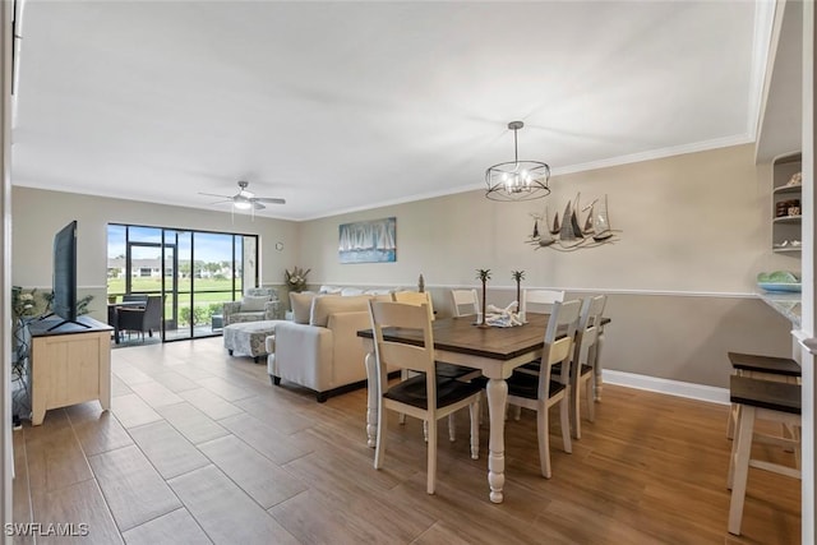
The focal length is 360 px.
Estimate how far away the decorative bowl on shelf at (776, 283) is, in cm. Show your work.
Endpoints: (757, 282), (801, 282)
True size ~ 33.9 cm
Size in pixels = 801 - 757 = 44 px
Depth = focal length * true size / size in pixels = 360 * 33.9 / 44 = 277.4 cm
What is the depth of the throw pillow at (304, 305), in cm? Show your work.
Endpoints: (303, 291), (303, 324)
True size ~ 32.5 cm
Size in pixels = 324 - 291 = 33 px
Depth = focal length * true size / size in pixels = 360 * 32.5 / 33 = 354.5 cm
